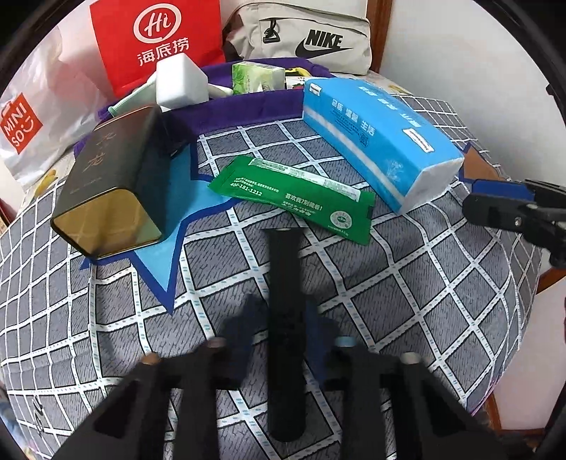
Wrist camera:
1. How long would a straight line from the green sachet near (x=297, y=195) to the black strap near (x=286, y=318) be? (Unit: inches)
3.6 inches
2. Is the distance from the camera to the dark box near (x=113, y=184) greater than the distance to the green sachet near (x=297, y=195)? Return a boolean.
False
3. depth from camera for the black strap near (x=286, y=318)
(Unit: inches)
4.6 inches
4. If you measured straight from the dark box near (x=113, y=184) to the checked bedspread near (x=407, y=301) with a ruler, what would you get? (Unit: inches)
7.7 inches
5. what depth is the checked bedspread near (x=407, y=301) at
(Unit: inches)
5.0 inches
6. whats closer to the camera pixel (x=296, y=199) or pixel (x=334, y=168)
Pixel (x=296, y=199)
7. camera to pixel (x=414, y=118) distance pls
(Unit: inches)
5.5 inches
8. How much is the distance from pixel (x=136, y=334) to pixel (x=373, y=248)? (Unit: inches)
6.6 inches
